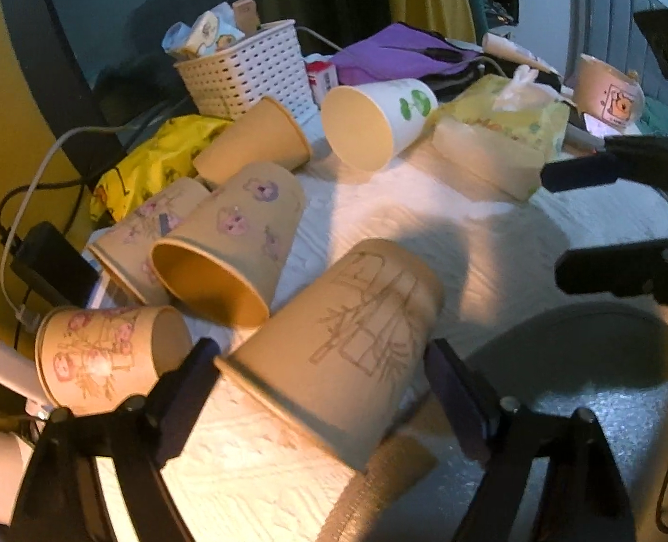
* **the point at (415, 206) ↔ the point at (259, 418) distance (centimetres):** 16.6
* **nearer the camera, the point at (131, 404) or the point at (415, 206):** point at (131, 404)
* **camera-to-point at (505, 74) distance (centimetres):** 26.3
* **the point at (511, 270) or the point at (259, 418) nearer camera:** point at (259, 418)
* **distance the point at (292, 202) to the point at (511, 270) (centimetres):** 13.8
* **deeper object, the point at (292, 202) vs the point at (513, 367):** point at (292, 202)
